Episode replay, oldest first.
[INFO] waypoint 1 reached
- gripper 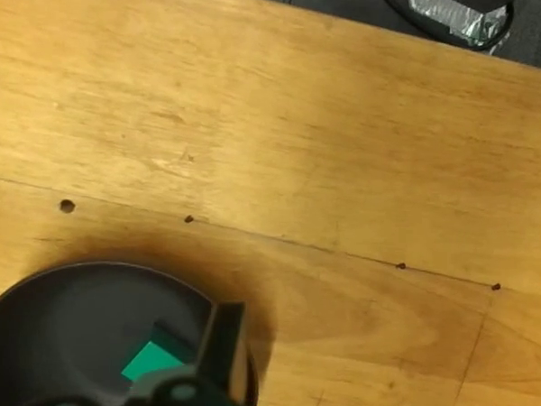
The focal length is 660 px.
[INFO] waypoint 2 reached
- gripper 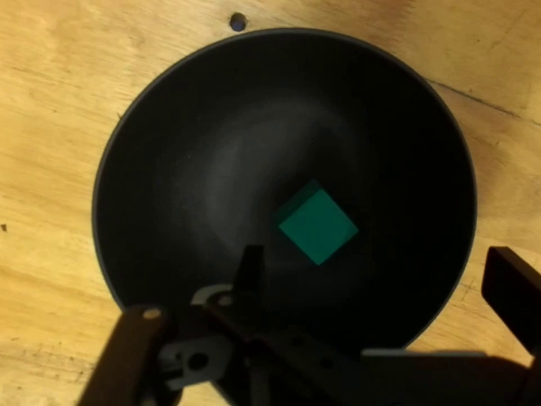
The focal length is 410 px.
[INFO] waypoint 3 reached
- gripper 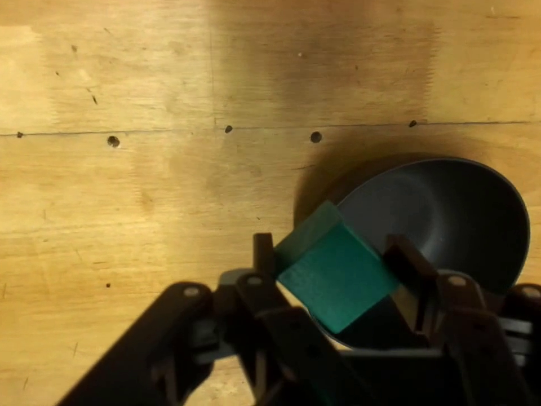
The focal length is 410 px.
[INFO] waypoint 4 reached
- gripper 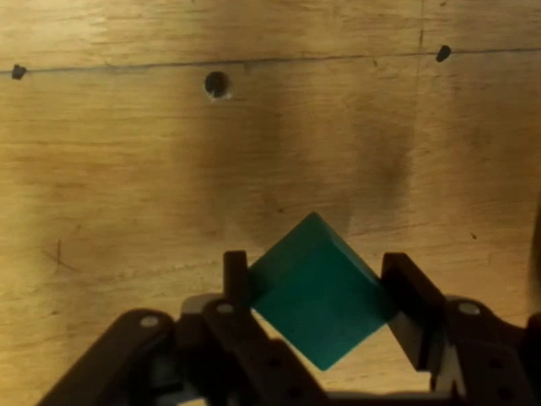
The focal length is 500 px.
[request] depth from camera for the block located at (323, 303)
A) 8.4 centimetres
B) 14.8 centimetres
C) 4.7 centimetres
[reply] B
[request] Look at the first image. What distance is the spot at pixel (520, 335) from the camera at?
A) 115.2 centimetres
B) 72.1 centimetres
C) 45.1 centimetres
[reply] C
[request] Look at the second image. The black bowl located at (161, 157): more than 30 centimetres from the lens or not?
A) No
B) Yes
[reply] A
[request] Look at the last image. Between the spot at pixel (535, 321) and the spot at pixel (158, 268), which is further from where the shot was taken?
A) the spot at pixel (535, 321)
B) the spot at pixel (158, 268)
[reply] B
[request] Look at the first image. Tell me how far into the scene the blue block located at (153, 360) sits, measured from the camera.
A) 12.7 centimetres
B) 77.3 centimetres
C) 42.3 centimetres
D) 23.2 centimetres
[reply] C
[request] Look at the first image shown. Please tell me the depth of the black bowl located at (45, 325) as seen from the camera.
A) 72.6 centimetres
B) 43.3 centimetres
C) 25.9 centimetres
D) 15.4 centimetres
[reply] B
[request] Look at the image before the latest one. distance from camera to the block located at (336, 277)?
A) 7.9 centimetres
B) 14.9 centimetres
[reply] B
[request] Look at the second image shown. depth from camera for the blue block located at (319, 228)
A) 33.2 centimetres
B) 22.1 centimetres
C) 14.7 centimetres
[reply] B
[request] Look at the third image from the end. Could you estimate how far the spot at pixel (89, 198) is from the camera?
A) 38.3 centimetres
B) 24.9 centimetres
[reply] B
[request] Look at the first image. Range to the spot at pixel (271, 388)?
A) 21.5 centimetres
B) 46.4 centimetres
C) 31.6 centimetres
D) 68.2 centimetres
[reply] B
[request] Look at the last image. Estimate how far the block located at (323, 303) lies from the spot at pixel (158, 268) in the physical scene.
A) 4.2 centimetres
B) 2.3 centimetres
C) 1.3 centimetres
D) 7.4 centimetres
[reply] D
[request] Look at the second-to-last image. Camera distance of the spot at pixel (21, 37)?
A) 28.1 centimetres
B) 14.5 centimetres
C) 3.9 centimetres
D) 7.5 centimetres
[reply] A
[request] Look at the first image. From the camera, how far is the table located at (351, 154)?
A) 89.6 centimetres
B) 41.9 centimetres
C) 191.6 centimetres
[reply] B
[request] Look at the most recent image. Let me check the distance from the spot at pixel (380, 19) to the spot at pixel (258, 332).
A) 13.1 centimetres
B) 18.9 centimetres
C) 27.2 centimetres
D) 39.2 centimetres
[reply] A
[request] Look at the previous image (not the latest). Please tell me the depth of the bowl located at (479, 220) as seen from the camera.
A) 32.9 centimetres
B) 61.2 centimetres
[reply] A
